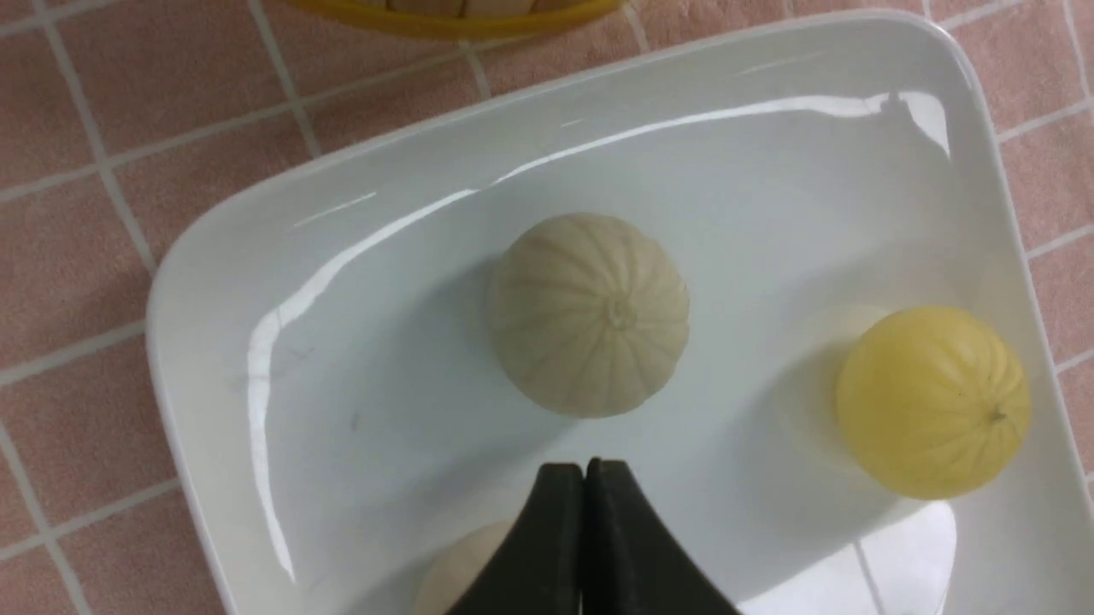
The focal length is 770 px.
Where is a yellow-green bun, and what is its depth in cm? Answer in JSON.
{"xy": [934, 401], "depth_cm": 20.2}
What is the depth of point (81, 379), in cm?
19.2
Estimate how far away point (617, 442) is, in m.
0.221
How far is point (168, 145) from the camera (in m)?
0.196
